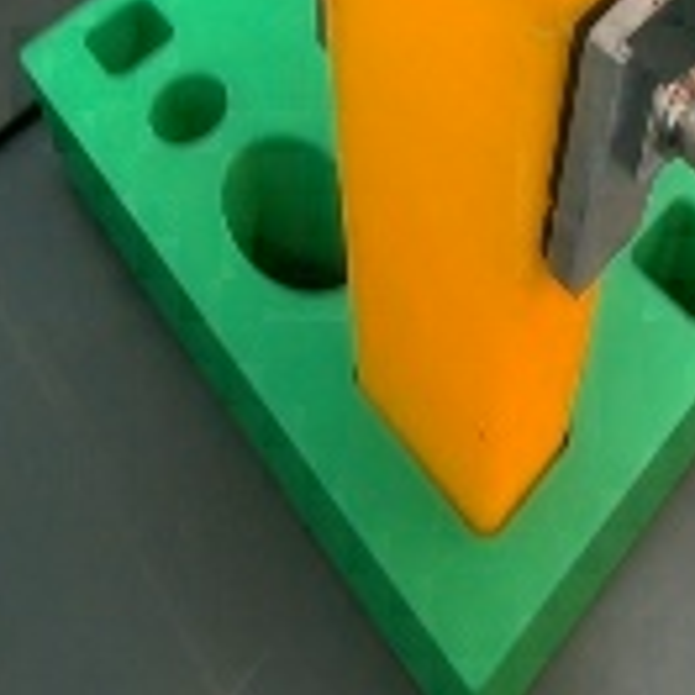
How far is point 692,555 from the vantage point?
0.24m

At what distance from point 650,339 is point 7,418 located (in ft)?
0.69

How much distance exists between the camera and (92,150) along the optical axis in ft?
0.89

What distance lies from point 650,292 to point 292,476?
0.355ft

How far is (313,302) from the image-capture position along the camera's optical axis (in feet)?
0.77

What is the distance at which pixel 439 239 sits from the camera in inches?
5.97

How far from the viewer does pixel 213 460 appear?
0.27 m

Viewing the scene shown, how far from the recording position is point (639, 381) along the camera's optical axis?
212mm

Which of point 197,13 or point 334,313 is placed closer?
point 334,313

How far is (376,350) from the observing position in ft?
0.65

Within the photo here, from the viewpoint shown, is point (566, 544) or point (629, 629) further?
point (629, 629)

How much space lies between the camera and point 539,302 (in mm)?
150

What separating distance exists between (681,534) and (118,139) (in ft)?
0.66

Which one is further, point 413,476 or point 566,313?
point 413,476

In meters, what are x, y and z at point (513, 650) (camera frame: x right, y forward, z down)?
(0.038, 0.190, 0.052)

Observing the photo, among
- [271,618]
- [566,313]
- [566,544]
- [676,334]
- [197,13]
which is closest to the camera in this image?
[566,313]

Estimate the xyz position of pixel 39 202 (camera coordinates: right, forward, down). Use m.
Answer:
(-0.121, 0.334, -0.043)

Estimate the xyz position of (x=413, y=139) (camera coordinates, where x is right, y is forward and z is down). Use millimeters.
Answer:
(12, 143, -27)

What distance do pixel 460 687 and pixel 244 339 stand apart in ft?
0.30

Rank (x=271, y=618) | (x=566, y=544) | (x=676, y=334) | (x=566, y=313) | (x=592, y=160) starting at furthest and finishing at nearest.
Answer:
(x=271, y=618) > (x=676, y=334) > (x=566, y=544) > (x=566, y=313) > (x=592, y=160)

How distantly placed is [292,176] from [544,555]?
12.8cm

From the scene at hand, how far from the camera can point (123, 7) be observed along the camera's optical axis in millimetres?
299

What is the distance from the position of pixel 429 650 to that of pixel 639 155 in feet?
0.39
